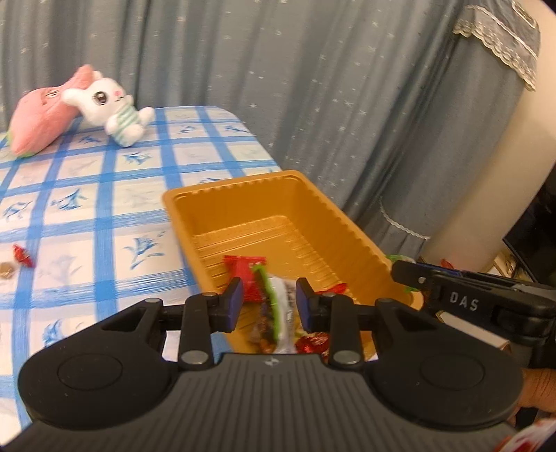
Query: Is the orange tray seen at x=348, y=223 at a shallower depth than the point at x=266, y=78? (Y/N)
Result: Y
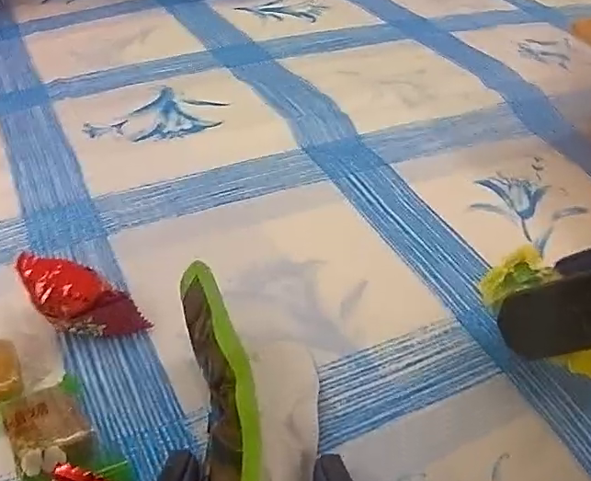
Query: Is the point at x=172, y=196 at a shallower depth than the red candy seen at x=71, y=292? (Y/N)
Result: N
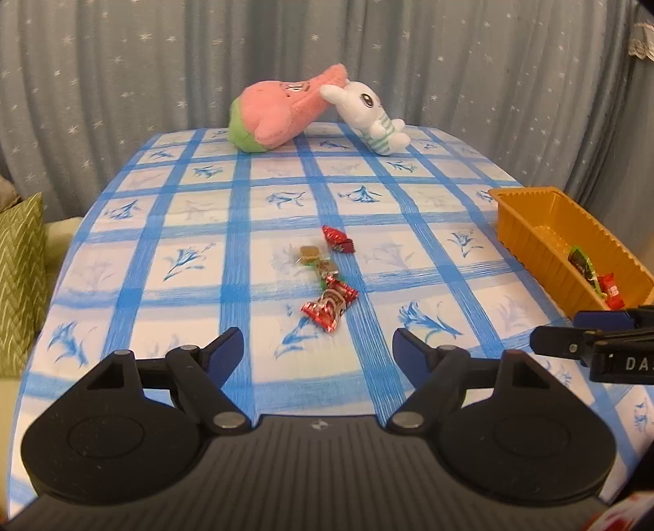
Query: Is the blue-checked tablecloth seen at x=196, y=262 at a shallower depth than the white bunny seen at x=370, y=114? (Y/N)
Result: Y
